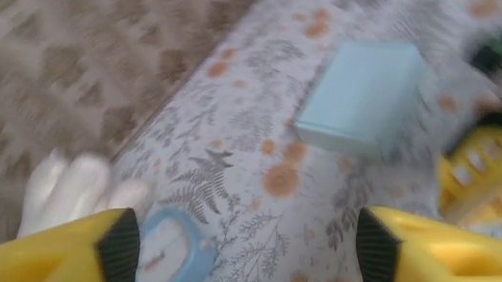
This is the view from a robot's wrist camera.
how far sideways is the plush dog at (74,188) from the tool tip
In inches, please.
7.1 in to the left
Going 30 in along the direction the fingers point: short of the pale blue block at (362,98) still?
No
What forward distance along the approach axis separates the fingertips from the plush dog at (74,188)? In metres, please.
Roughly 0.241 m
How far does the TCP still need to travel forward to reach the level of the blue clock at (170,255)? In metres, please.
Roughly 0.212 m
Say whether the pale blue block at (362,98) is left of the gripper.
No
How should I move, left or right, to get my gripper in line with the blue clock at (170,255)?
Left
